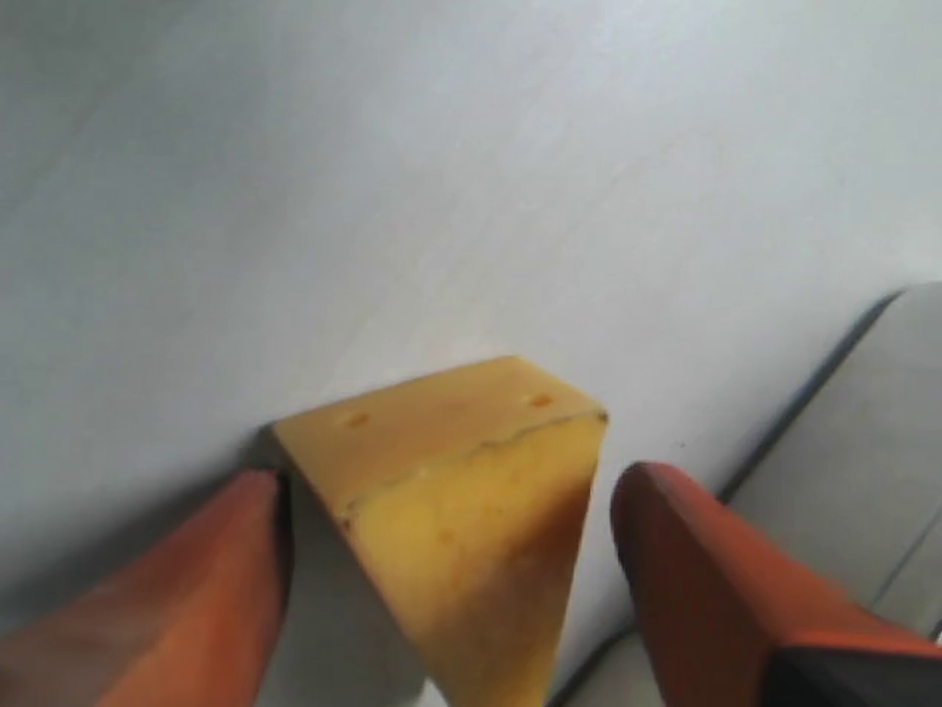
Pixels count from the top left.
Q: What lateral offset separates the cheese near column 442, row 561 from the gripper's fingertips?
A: 4 mm to the left
